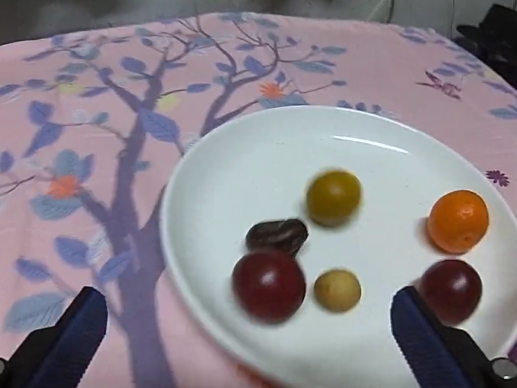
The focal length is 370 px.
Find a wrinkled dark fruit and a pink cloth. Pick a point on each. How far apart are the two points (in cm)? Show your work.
Wrinkled dark fruit: at (284, 236), depth ≈ 21.2 cm
Pink cloth: at (12, 190), depth ≈ 25.7 cm
Offset in the image plane ≈ 21.2 cm
Depth offset = 25.7 - 21.2 = 4.5 cm
Distance = sqrt(offset in the image plane^2 + depth offset^2) = sqrt(21.2^2 + 4.5^2) = 21.7 cm
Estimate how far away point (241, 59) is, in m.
0.434
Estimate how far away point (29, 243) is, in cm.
22.5
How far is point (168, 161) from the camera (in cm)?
29.5
